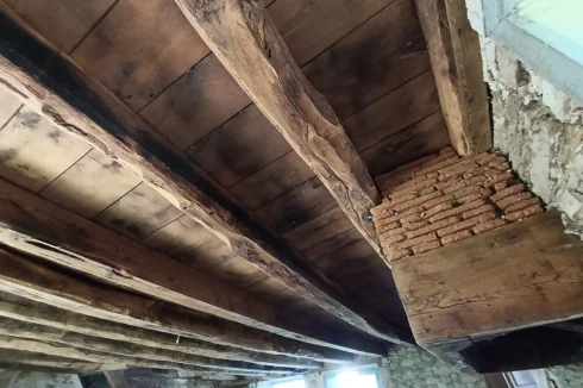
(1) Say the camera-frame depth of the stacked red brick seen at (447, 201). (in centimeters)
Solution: Depth: 164.1 cm.
